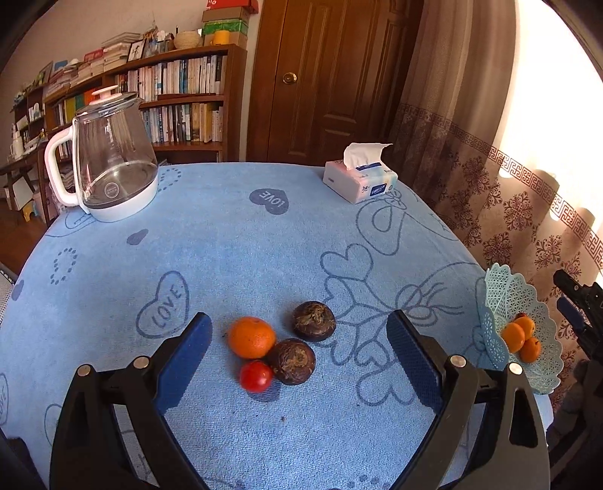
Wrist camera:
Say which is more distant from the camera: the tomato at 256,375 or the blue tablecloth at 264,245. the blue tablecloth
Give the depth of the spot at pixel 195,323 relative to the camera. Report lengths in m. ~0.096m
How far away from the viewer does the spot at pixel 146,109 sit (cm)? ~90.7cm
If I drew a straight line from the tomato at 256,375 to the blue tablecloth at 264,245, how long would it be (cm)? ~16.9cm
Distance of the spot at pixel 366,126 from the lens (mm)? ~1160mm
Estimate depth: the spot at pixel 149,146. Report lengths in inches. ~11.6in
